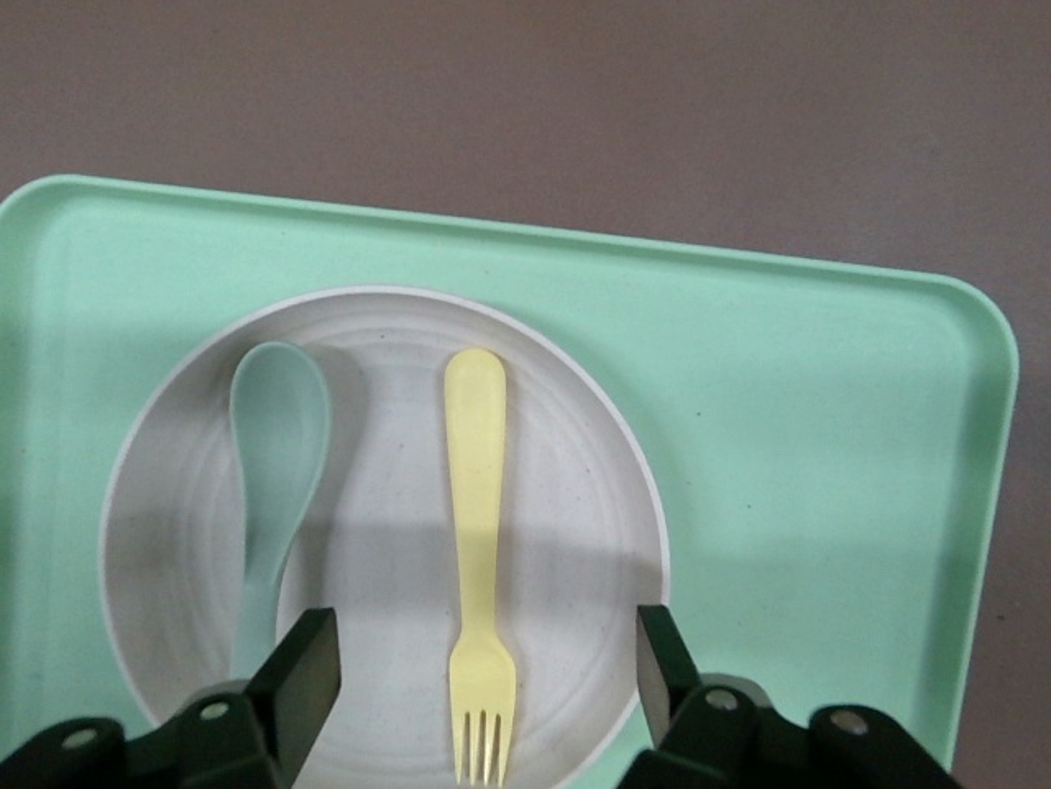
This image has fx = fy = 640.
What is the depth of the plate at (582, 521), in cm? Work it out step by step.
True span ≈ 19.8 cm
Edges: (102, 534), (666, 539)
Apparent span = √((666 - 102)² + (539 - 534)²) = 564 px
Depth = focal length · true span / apparent span = 640 · 19.8 / 564 = 22.5 cm
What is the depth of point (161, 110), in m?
0.238
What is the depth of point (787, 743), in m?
0.105
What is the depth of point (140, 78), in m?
0.238
